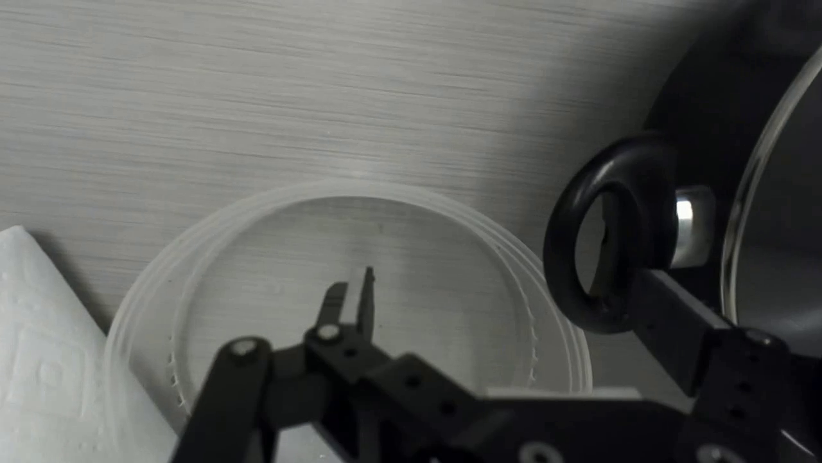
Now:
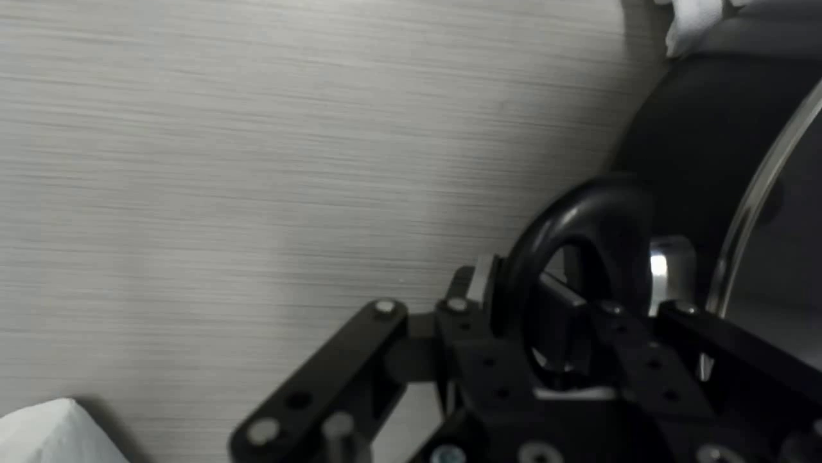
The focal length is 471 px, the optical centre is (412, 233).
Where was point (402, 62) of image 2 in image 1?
out of view
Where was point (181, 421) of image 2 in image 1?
[125, 262]
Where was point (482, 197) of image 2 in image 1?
[405, 51]
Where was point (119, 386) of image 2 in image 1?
[67, 223]
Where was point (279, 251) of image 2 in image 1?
[212, 95]
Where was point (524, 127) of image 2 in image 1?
out of view
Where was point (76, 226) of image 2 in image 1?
[22, 59]
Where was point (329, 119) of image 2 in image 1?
out of view
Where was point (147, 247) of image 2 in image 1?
[88, 85]
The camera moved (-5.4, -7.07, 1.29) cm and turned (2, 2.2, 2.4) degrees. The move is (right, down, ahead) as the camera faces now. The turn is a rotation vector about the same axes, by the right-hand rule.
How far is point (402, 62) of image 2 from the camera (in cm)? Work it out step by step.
In image 1: out of view, so can't triangulate
Depth ≈ 22.4 cm
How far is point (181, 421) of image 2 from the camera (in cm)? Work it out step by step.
In image 1: (125, 262)
Lens distortion: small
Without the rotation = (125, 262) rotated by (-2, -2.2, -2.4) degrees = (100, 292)
Parallax in y = 292 − 421 = -129 px
Pixels from centre = 292 − 233 = 59 px
Depth = (focal length × move down − pixels from centre × move ahead) ÷ parallax = (471 × (-7.07) − 59 × 1.29) ÷ (-129) = (-3329.97 − 76.11) ÷ (-129) = -3406.08 ÷ (-129) = 26.4 cm
